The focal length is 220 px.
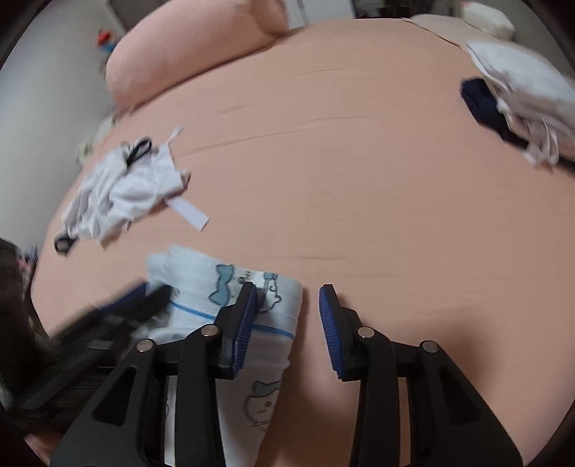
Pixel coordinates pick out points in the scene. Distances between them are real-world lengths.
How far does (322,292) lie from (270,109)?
263 mm

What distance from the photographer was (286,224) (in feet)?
0.561

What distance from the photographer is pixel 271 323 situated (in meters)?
0.119

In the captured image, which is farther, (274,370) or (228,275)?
(228,275)

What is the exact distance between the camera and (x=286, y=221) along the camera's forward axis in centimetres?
17.3

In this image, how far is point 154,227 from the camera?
24.3 cm

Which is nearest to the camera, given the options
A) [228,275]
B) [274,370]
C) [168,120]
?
[274,370]

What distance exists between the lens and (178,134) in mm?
367

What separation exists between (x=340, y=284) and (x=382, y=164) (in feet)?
0.344

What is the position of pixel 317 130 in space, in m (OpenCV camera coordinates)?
(0.031, -0.115, 0.211)

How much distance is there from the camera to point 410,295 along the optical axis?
0.116m

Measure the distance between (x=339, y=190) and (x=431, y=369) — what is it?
14.0cm

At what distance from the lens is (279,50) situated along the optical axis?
0.453 metres

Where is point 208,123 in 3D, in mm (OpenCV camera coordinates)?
(-138, -205, 330)

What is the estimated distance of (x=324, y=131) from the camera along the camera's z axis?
8.17 inches

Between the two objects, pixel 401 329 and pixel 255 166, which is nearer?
pixel 401 329

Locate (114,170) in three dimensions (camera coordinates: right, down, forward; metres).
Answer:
(-0.312, -0.128, 0.296)

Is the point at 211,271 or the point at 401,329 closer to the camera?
the point at 401,329

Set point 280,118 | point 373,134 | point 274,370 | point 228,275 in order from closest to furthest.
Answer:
1. point 274,370
2. point 228,275
3. point 373,134
4. point 280,118

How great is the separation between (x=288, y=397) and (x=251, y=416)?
29 mm

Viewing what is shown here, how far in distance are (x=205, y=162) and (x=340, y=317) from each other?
25.4cm

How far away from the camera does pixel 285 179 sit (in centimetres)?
19.4

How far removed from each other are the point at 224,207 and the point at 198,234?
3.7 cm
